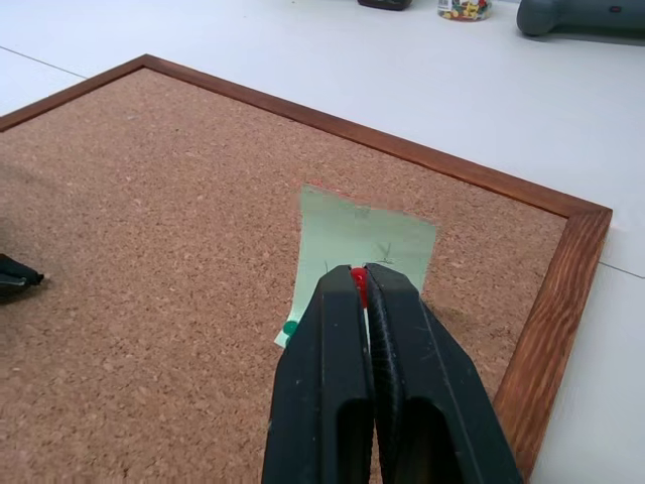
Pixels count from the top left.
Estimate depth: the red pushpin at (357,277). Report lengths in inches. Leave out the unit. 3.6
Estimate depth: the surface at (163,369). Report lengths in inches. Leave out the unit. 6.2
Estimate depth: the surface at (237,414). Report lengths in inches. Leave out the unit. 5.7
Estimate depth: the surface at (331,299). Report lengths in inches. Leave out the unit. 3.0
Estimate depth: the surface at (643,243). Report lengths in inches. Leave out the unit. 8.0
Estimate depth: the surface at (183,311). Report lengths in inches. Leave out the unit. 6.9
